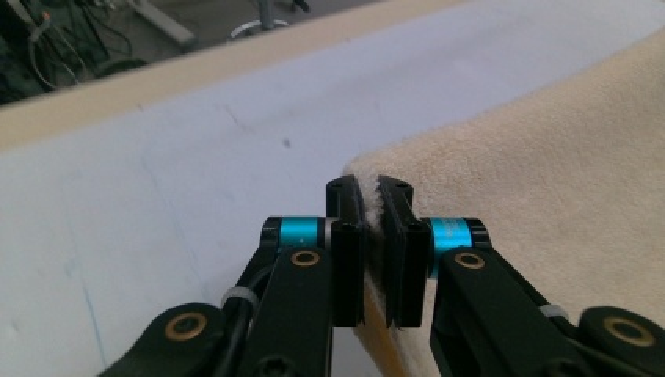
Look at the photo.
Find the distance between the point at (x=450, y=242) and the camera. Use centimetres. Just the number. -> 8
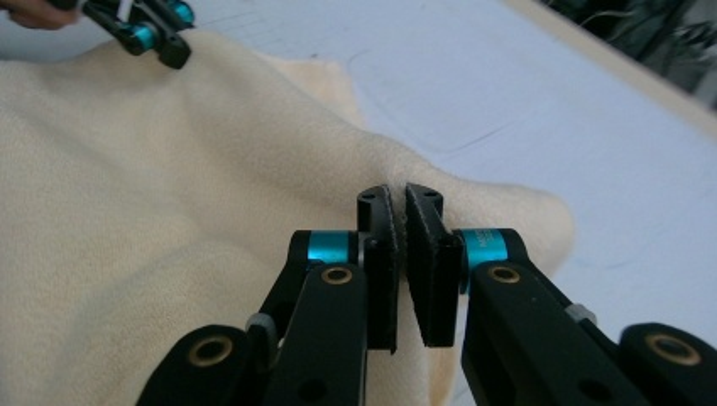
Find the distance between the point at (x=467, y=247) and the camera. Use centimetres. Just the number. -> 8
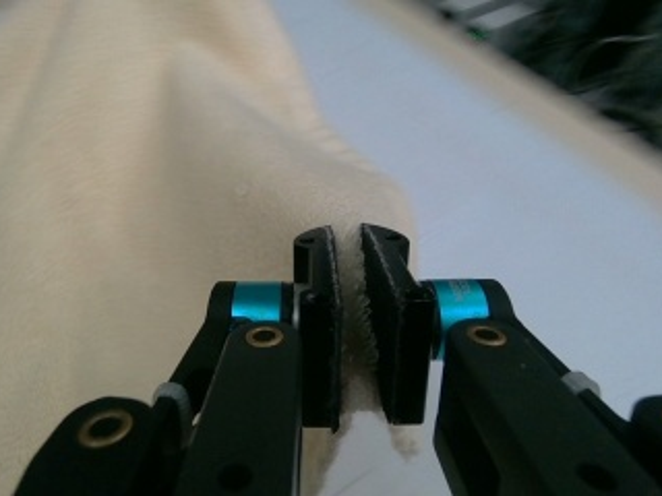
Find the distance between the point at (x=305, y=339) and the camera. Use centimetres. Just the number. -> 8
